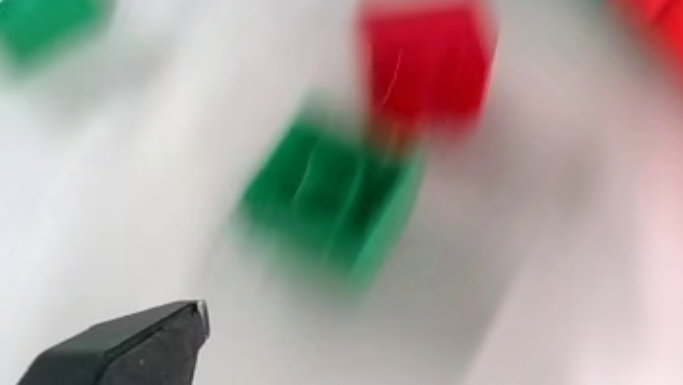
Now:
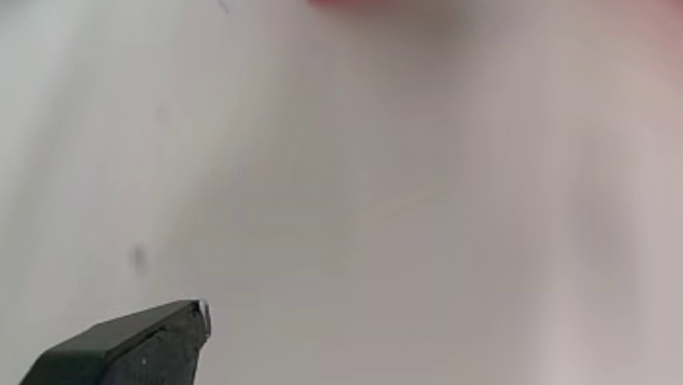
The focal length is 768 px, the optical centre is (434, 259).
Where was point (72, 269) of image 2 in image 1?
out of view
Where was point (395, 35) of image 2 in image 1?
[457, 185]
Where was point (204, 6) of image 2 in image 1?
[268, 135]
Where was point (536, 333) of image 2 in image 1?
out of view
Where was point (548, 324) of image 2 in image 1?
out of view
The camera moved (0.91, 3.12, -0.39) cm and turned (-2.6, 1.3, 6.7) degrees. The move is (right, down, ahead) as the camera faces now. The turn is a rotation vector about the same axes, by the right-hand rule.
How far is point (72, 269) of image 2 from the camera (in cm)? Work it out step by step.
Same point in image 1: out of view, so can't triangulate
Estimated depth ~ 17.5 cm
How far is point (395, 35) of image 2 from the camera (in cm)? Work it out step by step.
Same point in image 1: (457, 185)
Lens distortion: small
With the camera's turn undone = (457, 185) rotated by (2.6, -1.3, -6.7) degrees = (429, 149)
Parallax in y = 149 - 35 = 114 px
Pixels from centre = 149 - 259 = -110 px
Depth = (focal length * move down - pixels from centre * move ahead) / parallax = (768 * 3.12 - (-110) * (-0.39)) / 114 = (2396.16 - 42.9) / 114 = 2353.26 / 114 = 20.6 cm
